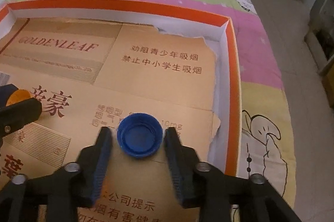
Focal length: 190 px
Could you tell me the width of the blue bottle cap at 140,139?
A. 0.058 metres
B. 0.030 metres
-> B
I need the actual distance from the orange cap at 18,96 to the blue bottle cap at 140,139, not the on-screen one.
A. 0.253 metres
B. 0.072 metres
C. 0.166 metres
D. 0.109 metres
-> D
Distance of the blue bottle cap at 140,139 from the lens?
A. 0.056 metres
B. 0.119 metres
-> B
